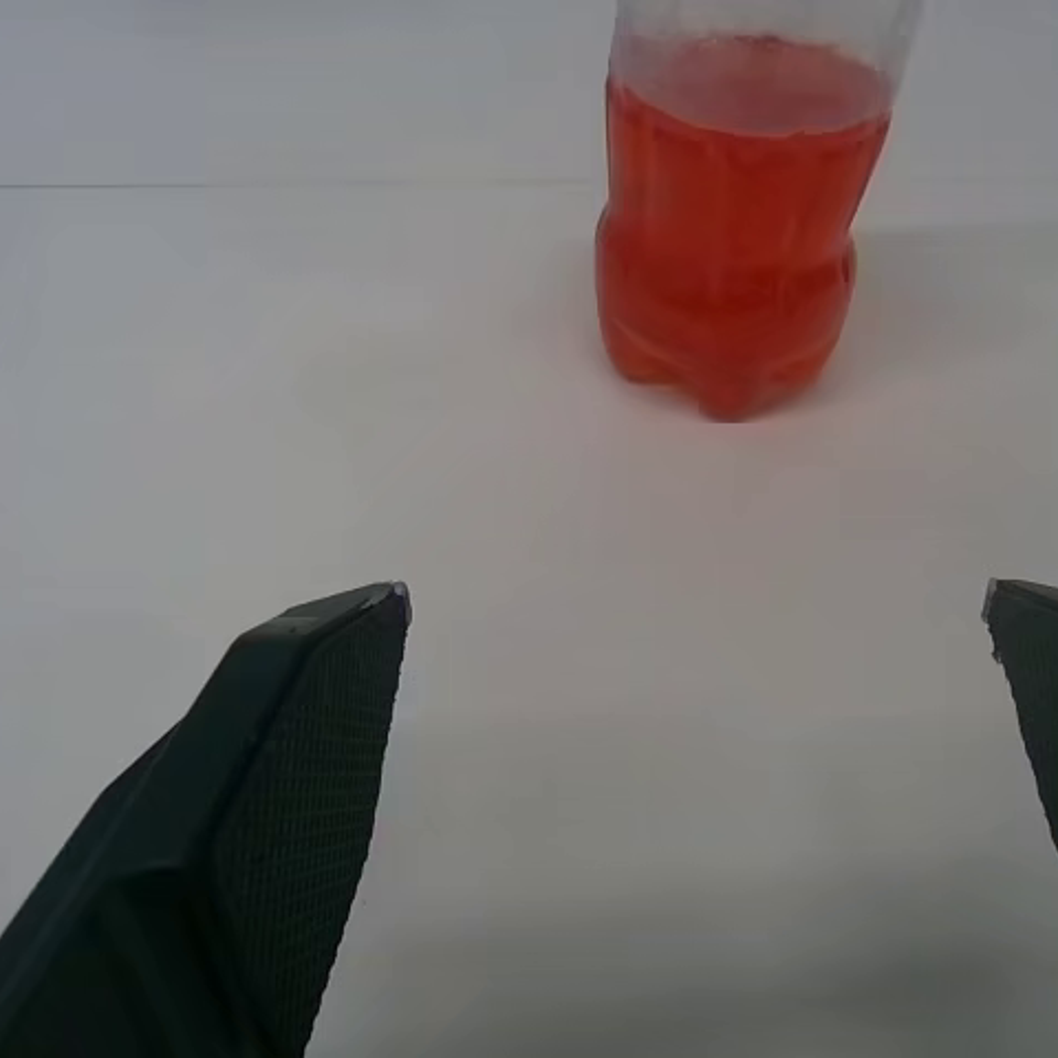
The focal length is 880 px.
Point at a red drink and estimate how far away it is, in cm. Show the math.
Position in the image: (737, 232)
Endpoints: (607, 196), (856, 212)
Span in the image = sqrt((856 - 607)**2 + (212 - 196)**2) = 250 px
Actual span ~ 5.5 cm
Distance from the camera = focal length * actual span / span in the image = 880 * 5.5 / 250 = 19.4 cm
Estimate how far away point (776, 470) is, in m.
0.22
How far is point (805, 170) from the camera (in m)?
0.17
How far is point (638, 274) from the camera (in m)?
0.20
